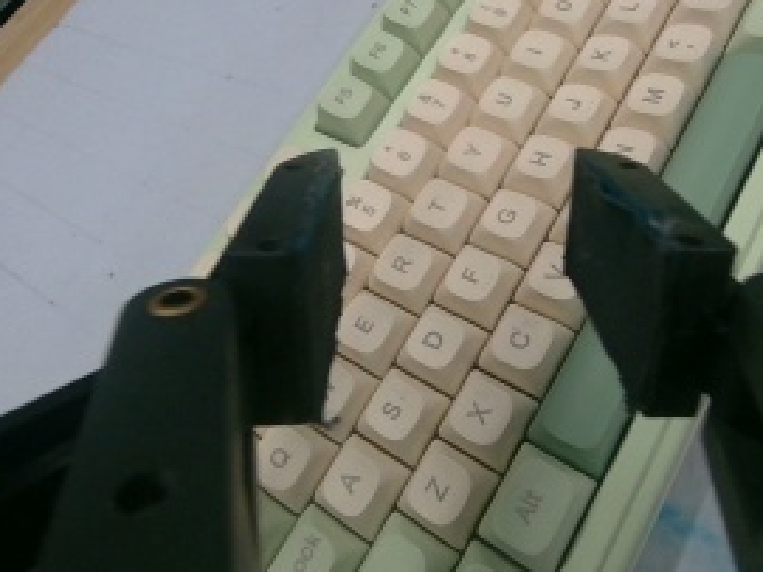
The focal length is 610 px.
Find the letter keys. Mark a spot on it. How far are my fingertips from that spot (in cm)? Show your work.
Where the fingertips would meet: pixel (452, 213), depth ≈ 10.8 cm
Letter keys: pixel (491, 283), depth ≈ 15.2 cm
Ahead = object depth - fingertip depth = 15.2 - 10.8 = 4.4 cm
Right of the fingertips ≈ 1.1 cm
Down from the fingertips ≈ 1.5 cm
Straight-line distance = sqrt(ahead^2 + right^2 + down^2) = sqrt(4.4^2 + 1.1^2 + 1.5^2) = 4.8 cm
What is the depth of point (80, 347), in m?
0.227
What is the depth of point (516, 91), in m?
0.176
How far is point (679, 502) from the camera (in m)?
0.143
